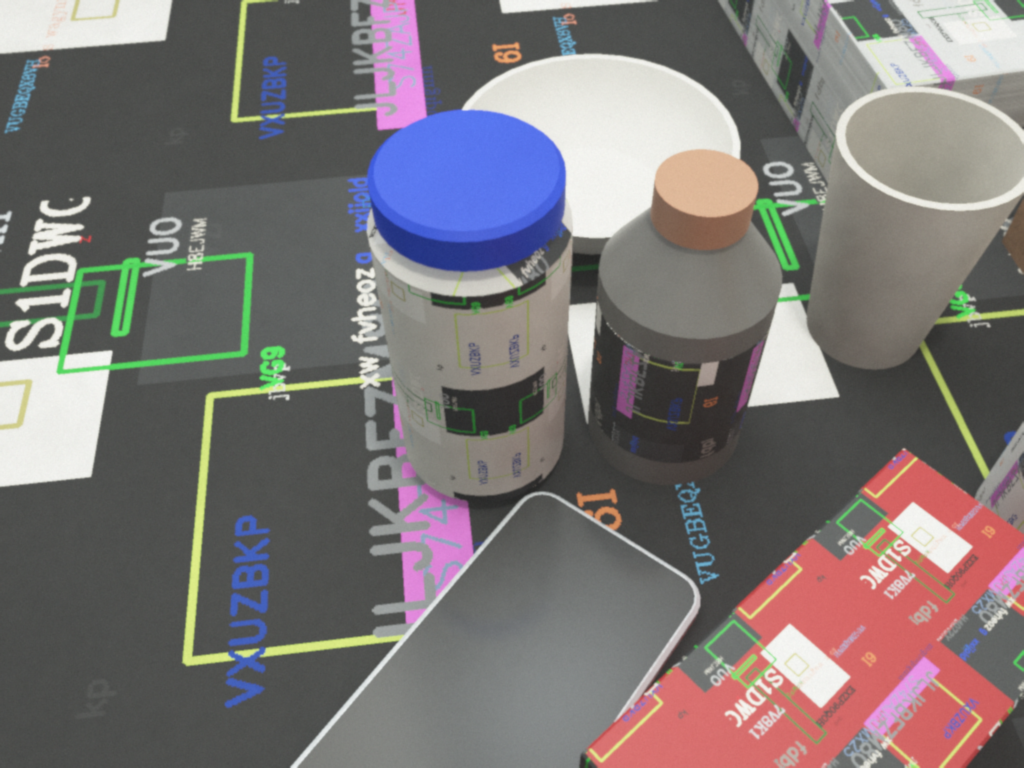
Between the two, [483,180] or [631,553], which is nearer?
[483,180]

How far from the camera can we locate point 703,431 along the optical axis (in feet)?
1.115

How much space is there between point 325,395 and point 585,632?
14.4cm

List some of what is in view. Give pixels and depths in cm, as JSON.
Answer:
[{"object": "jar", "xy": [474, 297], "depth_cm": 27.1}, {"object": "cup", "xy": [897, 236], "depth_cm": 33.4}]

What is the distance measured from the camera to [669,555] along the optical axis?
347mm

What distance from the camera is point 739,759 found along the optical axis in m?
0.229

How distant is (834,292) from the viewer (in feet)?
1.232

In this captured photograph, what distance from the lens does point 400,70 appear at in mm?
528

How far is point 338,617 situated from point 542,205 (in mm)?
160

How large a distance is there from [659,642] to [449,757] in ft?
0.248

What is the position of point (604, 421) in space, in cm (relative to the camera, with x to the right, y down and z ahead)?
(3.3, 1.4, 35.7)

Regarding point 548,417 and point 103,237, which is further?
point 103,237

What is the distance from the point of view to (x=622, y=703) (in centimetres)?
30.7

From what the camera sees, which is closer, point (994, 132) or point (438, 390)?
point (438, 390)

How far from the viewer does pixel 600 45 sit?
21.22 inches

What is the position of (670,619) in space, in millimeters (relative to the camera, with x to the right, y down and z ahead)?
(52, 77, 324)

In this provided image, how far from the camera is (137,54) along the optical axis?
540 mm

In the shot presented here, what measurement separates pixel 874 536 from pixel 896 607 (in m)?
0.021
